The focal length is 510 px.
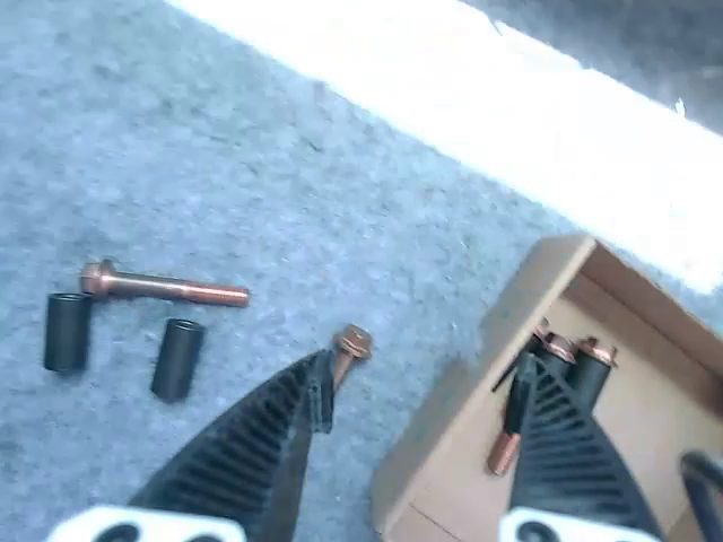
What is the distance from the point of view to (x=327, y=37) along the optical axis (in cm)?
25.5

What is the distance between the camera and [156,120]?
0.25 meters

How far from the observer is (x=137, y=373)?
0.829ft

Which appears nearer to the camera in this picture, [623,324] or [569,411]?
[569,411]

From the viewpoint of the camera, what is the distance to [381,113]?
0.845ft

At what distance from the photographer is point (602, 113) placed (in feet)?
0.87

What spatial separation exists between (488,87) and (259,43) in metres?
0.12

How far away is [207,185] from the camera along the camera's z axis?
0.25 meters

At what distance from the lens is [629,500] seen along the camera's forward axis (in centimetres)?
8.0

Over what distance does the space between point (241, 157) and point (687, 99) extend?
0.23m

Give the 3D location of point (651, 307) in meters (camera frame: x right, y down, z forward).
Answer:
(0.131, 0.017, 0.242)

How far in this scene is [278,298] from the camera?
0.842 ft

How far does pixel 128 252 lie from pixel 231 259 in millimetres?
49

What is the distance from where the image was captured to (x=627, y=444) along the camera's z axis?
10.59 inches

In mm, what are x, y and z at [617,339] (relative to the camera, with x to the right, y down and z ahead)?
(127, 35, 267)

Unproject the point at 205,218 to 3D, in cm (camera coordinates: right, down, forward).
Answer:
(-8.4, -2.7, 25.3)

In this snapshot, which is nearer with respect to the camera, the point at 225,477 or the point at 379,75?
the point at 225,477

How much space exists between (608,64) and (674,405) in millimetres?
182

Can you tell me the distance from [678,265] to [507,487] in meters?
0.15

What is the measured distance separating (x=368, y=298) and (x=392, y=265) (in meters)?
0.02
